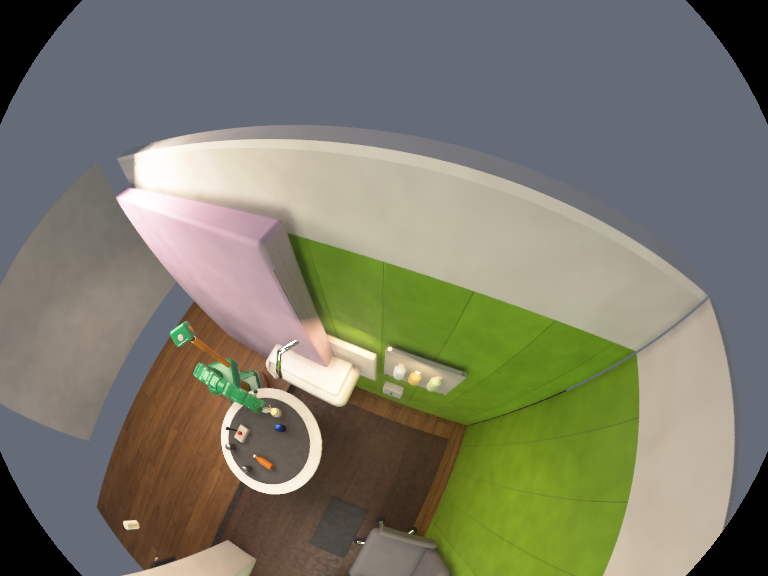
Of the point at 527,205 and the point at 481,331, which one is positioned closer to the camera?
the point at 527,205

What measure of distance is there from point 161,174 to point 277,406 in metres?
1.887

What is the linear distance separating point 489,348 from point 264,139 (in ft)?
3.615

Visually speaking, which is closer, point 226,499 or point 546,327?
point 546,327

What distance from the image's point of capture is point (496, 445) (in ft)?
4.924

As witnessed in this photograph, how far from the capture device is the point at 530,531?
0.616 metres

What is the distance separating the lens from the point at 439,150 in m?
0.498

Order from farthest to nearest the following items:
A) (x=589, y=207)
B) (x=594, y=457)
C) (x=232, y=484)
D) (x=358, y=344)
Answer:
(x=232, y=484) → (x=358, y=344) → (x=594, y=457) → (x=589, y=207)

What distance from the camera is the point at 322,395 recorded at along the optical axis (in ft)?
5.008

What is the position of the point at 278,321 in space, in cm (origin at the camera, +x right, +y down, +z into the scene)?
(-53.5, 17.0, 119.2)

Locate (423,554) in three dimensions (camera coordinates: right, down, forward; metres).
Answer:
(0.328, 2.215, 1.223)

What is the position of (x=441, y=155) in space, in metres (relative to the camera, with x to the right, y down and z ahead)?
(0.124, -0.286, 0.482)

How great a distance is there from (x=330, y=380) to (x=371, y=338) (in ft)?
1.563

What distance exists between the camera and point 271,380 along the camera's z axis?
2.655 meters

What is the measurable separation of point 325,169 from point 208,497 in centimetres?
352.7

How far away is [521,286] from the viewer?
2.110 ft

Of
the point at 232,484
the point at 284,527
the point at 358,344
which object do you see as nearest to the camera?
the point at 358,344

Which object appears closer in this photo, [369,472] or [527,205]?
[527,205]

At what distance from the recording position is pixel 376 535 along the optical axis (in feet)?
4.413

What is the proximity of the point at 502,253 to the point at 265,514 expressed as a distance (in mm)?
3178

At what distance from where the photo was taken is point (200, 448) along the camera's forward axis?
2.036m

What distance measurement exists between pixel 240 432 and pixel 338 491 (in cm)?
121.0

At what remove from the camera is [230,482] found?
186.5 centimetres
